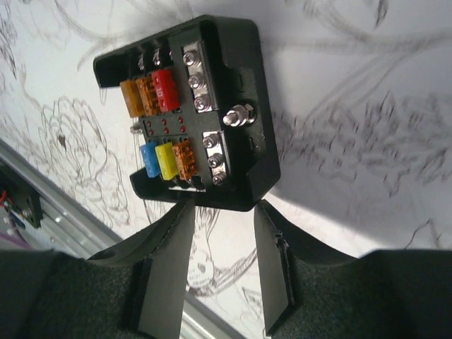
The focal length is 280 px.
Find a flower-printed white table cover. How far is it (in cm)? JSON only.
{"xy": [358, 70], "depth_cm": 11.3}
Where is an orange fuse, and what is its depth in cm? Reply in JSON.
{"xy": [182, 151], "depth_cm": 14.2}
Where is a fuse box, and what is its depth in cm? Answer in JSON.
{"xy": [191, 79], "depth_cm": 12.4}
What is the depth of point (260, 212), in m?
0.121
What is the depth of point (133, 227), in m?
0.262
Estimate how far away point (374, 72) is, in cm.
11.1
